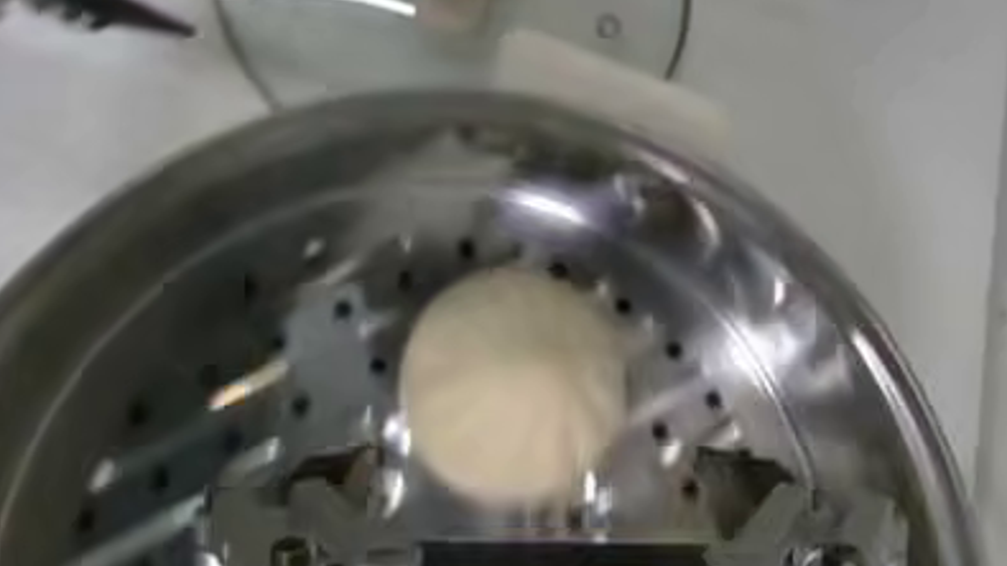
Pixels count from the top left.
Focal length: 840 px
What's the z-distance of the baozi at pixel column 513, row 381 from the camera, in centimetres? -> 25.3cm
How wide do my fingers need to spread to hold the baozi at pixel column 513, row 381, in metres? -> 0.072m
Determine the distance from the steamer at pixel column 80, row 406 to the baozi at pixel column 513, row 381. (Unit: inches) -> 5.5in
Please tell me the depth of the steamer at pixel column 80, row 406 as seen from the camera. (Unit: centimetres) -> 26.5cm
